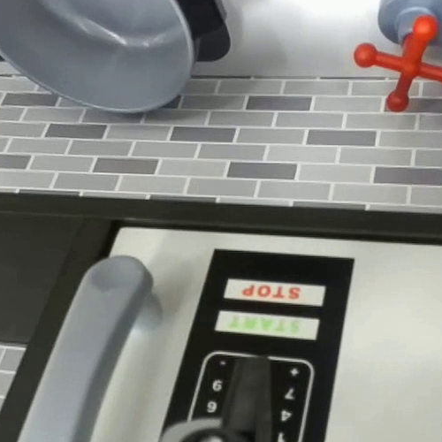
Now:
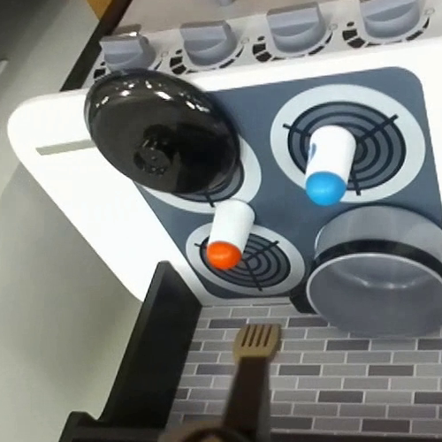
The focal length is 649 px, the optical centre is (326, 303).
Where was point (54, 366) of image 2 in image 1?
out of view
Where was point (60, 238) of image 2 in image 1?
out of view
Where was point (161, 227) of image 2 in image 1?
out of view
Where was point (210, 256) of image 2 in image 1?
out of view
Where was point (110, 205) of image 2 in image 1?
out of view
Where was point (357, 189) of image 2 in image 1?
out of view
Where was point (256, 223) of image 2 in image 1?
out of view
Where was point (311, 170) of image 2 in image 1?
out of view
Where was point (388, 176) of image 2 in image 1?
out of view
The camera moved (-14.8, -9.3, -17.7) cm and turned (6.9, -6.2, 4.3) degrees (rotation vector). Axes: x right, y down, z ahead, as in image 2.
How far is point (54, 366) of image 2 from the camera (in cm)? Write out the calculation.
Same point in image 1: out of view, so can't triangulate
Estimated depth ≈ 93.7 cm
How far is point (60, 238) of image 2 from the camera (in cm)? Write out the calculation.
Same point in image 1: out of view, so can't triangulate
Estimated depth ≈ 96.0 cm
